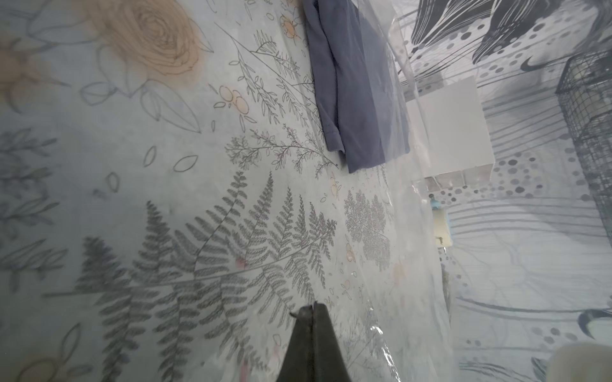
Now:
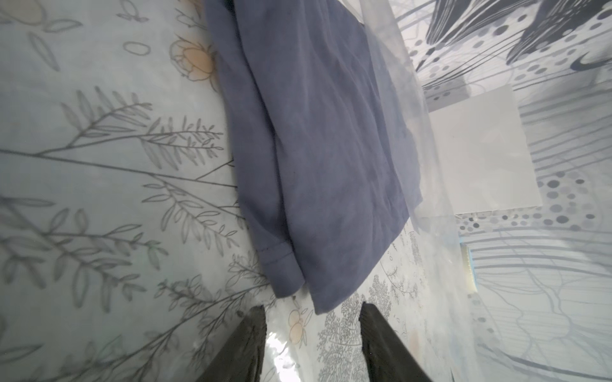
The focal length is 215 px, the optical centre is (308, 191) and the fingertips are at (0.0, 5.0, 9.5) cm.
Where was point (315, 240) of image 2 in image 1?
[352, 129]
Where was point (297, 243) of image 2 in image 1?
[342, 128]
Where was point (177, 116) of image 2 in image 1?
[284, 52]
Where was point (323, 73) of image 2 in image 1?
[356, 44]
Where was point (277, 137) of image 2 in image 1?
[338, 66]
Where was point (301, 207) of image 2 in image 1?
[346, 107]
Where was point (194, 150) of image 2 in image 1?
[290, 71]
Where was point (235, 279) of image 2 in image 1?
[308, 142]
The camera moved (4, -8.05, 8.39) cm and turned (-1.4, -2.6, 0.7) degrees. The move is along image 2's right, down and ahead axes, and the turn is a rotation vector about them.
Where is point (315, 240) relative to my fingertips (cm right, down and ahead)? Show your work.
Same point in image 1: (352, 129)
Lens distortion: small, but non-square pixels can throw off triangulation
Estimated depth: about 11.7 cm
Right of the camera: about 0.4 cm
Down from the camera: about 2.5 cm
Offset = (right, down, depth) - fingertips = (0.4, 2.5, 11.7) - (0.0, 5.0, 9.5) = (0.4, -2.5, 2.2) cm
Between the fingers? no
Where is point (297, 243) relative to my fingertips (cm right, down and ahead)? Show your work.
Same point in image 1: (342, 128)
Lens distortion: small, but non-square pixels can throw off triangulation
Estimated depth: about 11.2 cm
Right of the camera: about -0.6 cm
Down from the camera: about 2.5 cm
Offset = (right, down, depth) - fingertips = (-0.6, 2.5, 11.2) - (0.0, 5.0, 9.5) = (-0.6, -2.5, 1.7) cm
Between the fingers? no
